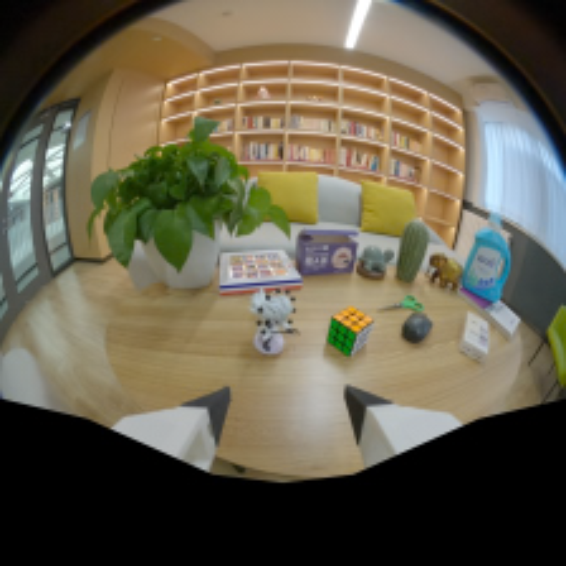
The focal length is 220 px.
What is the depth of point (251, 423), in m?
0.231
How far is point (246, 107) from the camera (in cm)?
192.0
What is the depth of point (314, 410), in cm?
25.1
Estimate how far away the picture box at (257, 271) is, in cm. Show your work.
Actual span ≈ 18.6 cm
Endpoints: (221, 271), (296, 271)
Span in pixels = 296 - 221 = 75 px
Depth = focal length · actual span / span in pixels = 220 · 18.6 / 75 = 54.6 cm
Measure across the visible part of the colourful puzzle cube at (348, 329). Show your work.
Actual span ≈ 7.5 cm
Endpoints: (336, 350), (360, 311)
Span in pixels = √((360 - 336)² + (350 - 311)²) = 46 px
